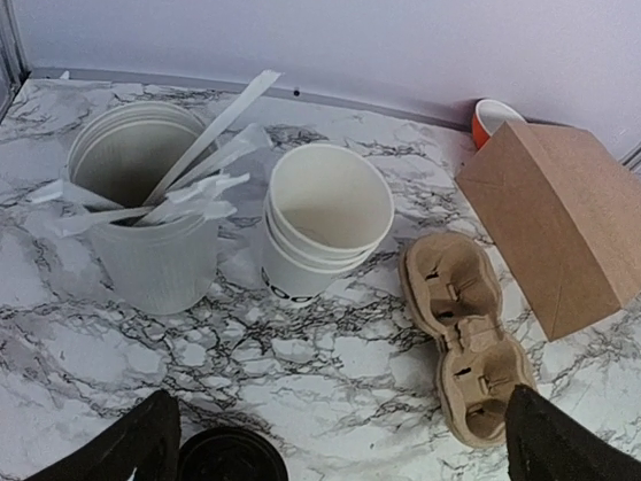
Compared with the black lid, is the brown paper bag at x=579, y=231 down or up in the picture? up
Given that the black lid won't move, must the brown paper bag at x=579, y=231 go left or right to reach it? left
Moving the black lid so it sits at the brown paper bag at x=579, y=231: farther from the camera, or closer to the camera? farther
